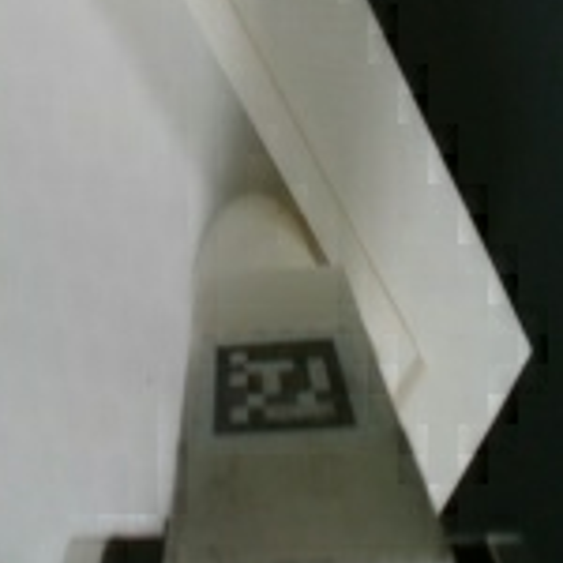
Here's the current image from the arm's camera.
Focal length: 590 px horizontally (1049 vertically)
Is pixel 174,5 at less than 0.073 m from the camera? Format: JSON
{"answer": false}
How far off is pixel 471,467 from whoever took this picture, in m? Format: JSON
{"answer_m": 0.185}
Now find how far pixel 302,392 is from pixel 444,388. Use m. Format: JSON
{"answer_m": 0.073}
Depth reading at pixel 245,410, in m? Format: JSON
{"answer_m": 0.080}
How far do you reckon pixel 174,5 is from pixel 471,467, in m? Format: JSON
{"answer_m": 0.117}
